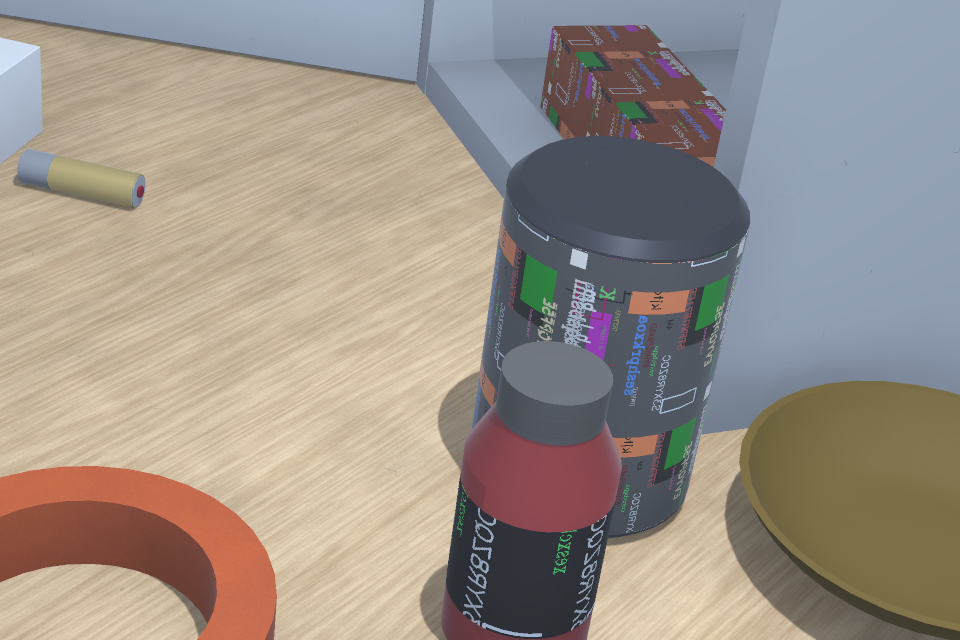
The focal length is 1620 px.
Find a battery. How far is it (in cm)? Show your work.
Pixel: (81, 178)
Edges: (18, 164), (143, 192)
Size in pixels = √((143 - 18)² + (192 - 164)²) = 128 px
True size ≈ 5.2 cm
Depth = focal length × true size / size in pixels = 1620 × 5.2 / 128 = 65.8 cm
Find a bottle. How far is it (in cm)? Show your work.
Pixel: (534, 501)
Edges: (459, 484), (613, 506)
Size in pixels = √((613 - 459)² + (506 - 484)²) = 156 px
True size ≈ 4.2 cm
Depth = focal length × true size / size in pixels = 1620 × 4.2 / 156 = 43.6 cm
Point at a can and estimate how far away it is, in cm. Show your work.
Pixel: (622, 295)
Edges: (489, 307), (717, 360)
Size in pixels = √((717 - 489)² + (360 - 307)²) = 234 px
True size ≈ 7.1 cm
Depth = focal length × true size / size in pixels = 1620 × 7.1 / 234 = 49.2 cm
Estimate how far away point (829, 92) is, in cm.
50.8
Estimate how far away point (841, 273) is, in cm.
55.3
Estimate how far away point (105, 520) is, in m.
0.471
